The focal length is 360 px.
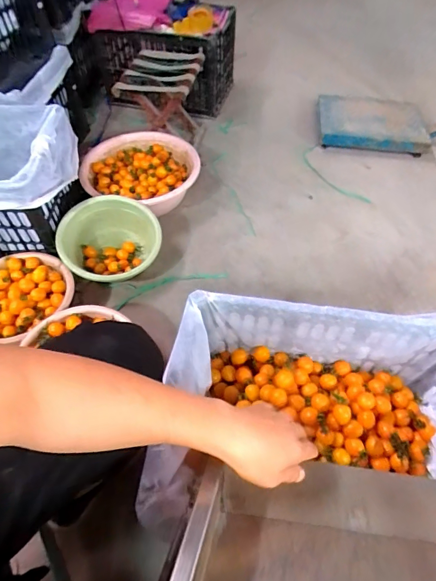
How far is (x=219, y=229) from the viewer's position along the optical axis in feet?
3.71

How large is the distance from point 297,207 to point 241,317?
67.7 centimetres

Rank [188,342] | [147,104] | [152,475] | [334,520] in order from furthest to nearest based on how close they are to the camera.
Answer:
[147,104] > [188,342] > [152,475] > [334,520]

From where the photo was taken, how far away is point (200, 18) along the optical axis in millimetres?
1362

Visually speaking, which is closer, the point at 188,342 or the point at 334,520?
the point at 334,520

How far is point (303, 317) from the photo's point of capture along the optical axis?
617mm

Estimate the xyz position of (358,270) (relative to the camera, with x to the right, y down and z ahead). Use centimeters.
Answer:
(40.1, -5.6, 103.4)

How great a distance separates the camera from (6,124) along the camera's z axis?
3.354 feet

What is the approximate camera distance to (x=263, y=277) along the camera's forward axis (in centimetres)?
104.1

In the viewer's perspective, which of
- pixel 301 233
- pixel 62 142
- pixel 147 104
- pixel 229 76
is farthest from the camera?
pixel 229 76

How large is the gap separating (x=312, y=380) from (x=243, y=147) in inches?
39.20

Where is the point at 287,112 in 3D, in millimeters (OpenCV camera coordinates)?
(274, -705, 1432)

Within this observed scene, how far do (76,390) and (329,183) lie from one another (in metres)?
1.18

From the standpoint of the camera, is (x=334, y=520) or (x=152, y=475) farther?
(x=152, y=475)

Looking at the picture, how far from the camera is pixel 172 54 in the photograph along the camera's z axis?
1371mm

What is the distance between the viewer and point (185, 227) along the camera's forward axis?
113.3 cm

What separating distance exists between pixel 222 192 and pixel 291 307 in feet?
2.35

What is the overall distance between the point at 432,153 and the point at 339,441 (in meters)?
1.16

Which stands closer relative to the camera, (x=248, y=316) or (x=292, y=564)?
(x=292, y=564)

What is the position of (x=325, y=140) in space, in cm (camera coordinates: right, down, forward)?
(40.1, -56.1, 134.8)

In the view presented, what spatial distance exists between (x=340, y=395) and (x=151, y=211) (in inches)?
27.16

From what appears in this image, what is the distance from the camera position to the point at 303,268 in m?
1.04

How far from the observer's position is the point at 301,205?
1.20 metres
